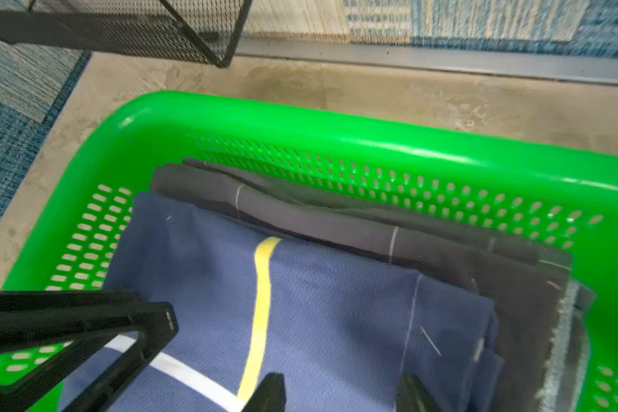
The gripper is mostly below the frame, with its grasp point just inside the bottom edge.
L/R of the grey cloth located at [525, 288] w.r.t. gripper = right
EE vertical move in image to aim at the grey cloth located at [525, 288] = up
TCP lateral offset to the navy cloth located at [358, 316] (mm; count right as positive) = 7
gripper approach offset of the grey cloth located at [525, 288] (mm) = 28
